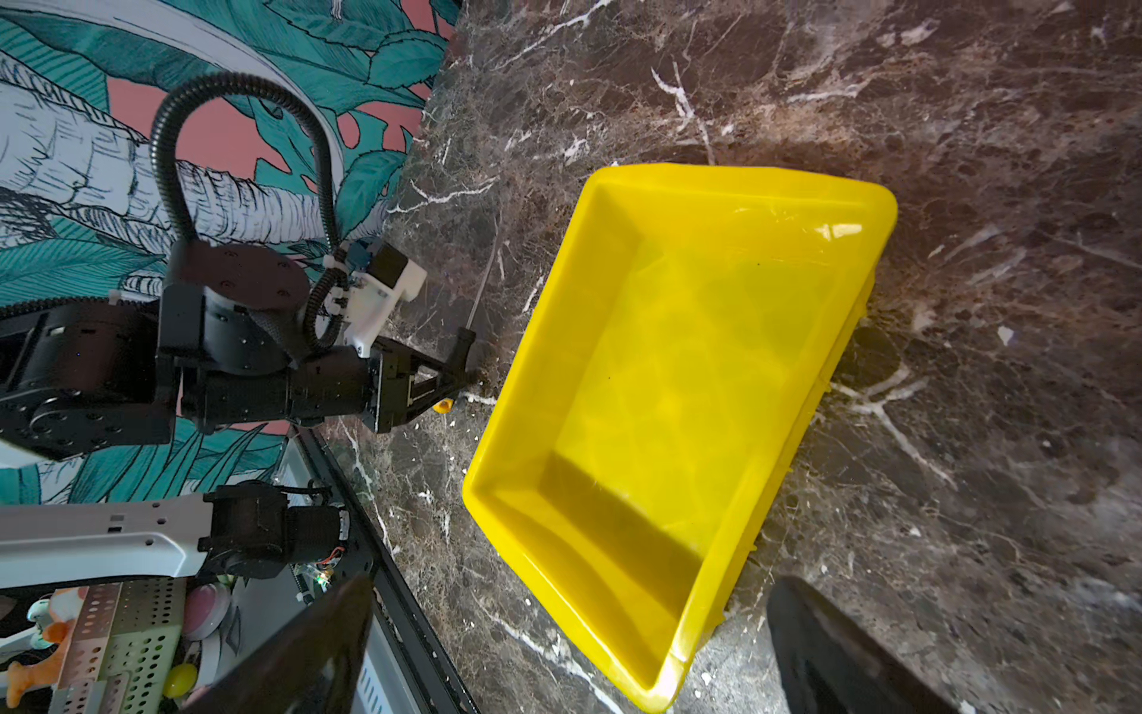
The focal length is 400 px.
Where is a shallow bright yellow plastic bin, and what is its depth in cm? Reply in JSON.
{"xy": [699, 308], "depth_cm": 28.3}
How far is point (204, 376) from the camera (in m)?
0.257
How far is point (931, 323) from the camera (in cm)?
20.6
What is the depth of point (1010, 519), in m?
0.175
